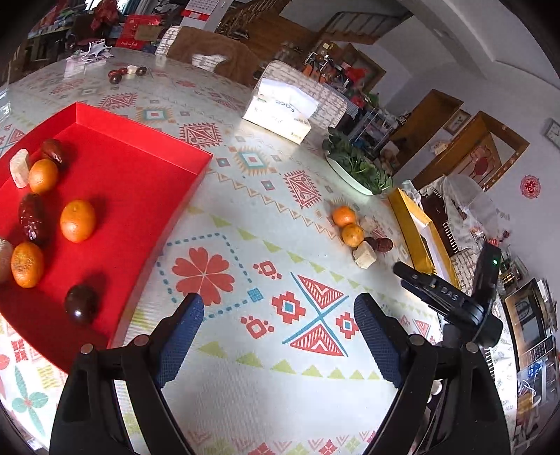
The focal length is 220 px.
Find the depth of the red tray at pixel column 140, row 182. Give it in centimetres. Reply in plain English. The distance from the camera to the red tray at pixel column 140, row 182 is 18cm.
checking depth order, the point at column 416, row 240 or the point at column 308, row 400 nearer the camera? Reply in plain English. Of the point at column 416, row 240 and the point at column 308, row 400, the lower depth value goes to the point at column 308, row 400.
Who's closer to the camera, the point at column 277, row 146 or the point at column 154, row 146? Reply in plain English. The point at column 277, row 146 and the point at column 154, row 146 differ in depth, and the closer of them is the point at column 154, row 146.
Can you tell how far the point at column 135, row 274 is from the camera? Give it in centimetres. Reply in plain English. The point at column 135, row 274 has a depth from the camera of 14cm.
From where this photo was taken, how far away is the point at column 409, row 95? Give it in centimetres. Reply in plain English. Along the camera's viewing axis, the point at column 409, row 95 is 313cm out.
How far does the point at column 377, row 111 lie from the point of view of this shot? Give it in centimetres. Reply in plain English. In this image, the depth of the point at column 377, row 111 is roughly 318cm.
